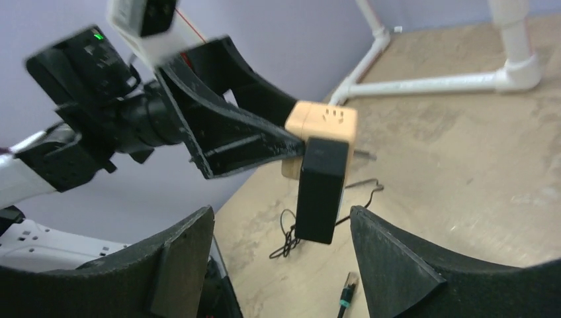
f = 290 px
Find the distance between pixel (409, 252) and pixel (106, 156). (in mm) Roughly is fine. -> 305
Of the black plug seen at (321, 189) and pixel (347, 96), which is a longer way from the camera? -> pixel (347, 96)
Need depth of pixel (106, 156) from the camera. (in mm) Roughly is fine. -> 292
Judge whether pixel (409, 252) lies more than 60 mm away from the camera. (yes/no) -> Yes.
Depth comparison between pixel (466, 110) and pixel (489, 207): which is farther? -> pixel (466, 110)
i need the depth for pixel (184, 278)
(in mm) Roughly is fine. -> 105
If I'm looking through this camera, how far away is pixel (134, 155)? (in mm) Roughly is fine. -> 308
